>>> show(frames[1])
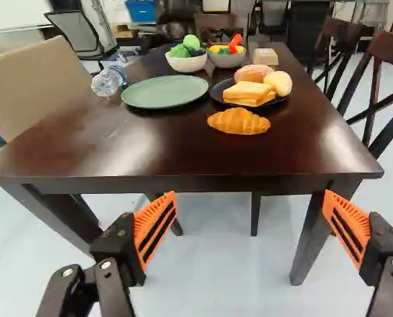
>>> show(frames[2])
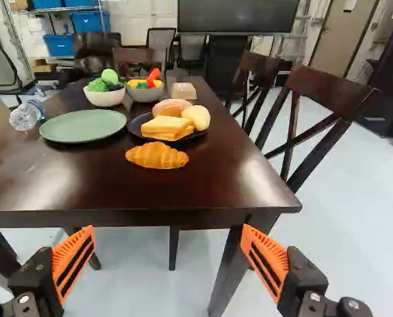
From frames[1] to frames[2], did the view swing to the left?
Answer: no
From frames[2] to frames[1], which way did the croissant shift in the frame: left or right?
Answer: right
